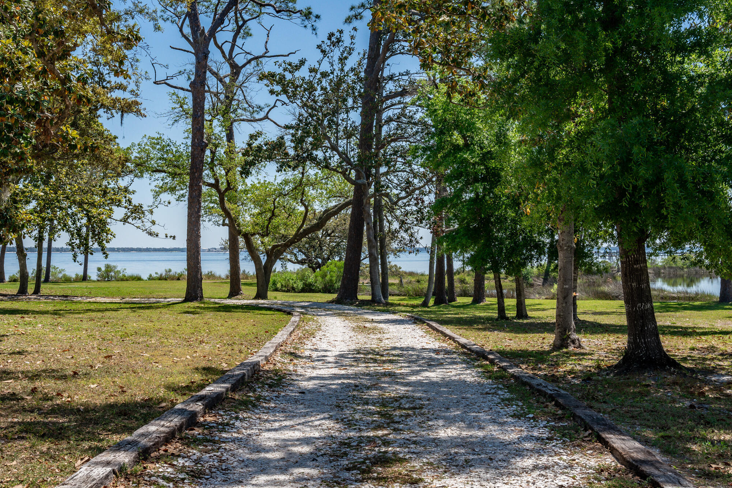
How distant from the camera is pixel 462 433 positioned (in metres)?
5.35

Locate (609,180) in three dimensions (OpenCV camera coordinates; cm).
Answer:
(305, -79, 702)

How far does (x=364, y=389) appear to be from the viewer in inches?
286

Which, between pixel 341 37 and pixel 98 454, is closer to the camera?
pixel 98 454

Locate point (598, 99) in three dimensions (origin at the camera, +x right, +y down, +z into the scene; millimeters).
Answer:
(3228, -2004, 7816)

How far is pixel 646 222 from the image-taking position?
7142mm

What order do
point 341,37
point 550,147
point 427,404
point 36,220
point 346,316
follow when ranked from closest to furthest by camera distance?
1. point 427,404
2. point 550,147
3. point 36,220
4. point 346,316
5. point 341,37

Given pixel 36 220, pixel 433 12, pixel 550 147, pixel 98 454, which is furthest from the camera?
pixel 36 220

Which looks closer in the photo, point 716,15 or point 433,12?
point 716,15

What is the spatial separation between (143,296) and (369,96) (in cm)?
1413

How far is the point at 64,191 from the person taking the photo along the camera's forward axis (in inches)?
690

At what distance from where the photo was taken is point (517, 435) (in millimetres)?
5293

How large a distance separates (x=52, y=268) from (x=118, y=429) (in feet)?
157

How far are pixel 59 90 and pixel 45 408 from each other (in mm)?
8049

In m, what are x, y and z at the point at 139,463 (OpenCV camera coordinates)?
(-1.74, 1.69, 4.17)

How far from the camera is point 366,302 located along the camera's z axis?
2543 cm

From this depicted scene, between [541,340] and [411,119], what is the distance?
1497 centimetres

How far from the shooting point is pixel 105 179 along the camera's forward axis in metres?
21.0

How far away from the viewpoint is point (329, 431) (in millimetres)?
5367

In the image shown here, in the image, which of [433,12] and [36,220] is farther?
[36,220]

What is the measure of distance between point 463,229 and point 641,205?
10.4 metres

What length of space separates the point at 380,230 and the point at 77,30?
19.0 meters

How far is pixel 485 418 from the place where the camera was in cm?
590
